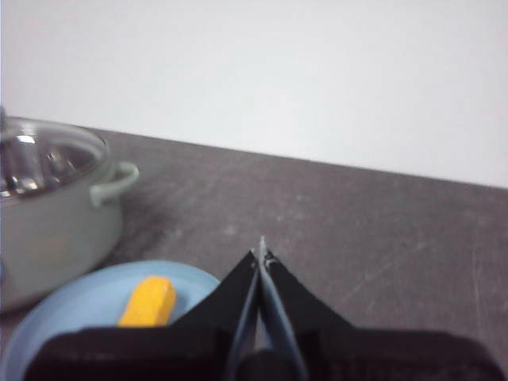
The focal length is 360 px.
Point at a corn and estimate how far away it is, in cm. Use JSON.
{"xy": [148, 302], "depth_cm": 34.1}
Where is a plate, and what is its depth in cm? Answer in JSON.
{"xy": [72, 310], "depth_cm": 36.3}
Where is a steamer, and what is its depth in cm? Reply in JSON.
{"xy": [48, 215], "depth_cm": 33.7}
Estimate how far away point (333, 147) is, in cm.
79.0
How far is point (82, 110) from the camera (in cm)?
91.5
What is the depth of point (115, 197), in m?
0.410
